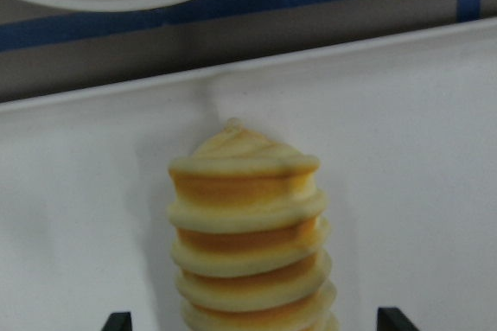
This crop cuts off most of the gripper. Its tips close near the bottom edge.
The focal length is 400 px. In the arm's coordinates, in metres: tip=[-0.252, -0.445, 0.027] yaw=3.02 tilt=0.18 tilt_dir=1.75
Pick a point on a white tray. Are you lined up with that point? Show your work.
White tray: pixel (58, 190)
Spot straight below the gripper: (251, 318)
Error right in the picture ≈ -0.081 m
Error up in the picture ≈ 0.045 m
Picture right, in the arm's axes = (cos(yaw), sin(yaw)) = (cos(3.02), sin(3.02)) = (-0.993, 0.121)
Picture up, in the arm's axes = (-sin(yaw), cos(yaw)) = (-0.121, -0.993)
Move = error right × picture right + error up × picture up = -0.081 × (-0.993, 0.121) + 0.045 × (-0.121, -0.993) = (0.075, -0.054) m
Target = tip + move = (-0.252, -0.445) + (0.075, -0.054) = (-0.177, -0.499) m
Distance to move = √(0.075² + (-0.054)²) = 0.092 m
Lined up (within 0.02 m)? 0.092 ≥ 0.02, so no
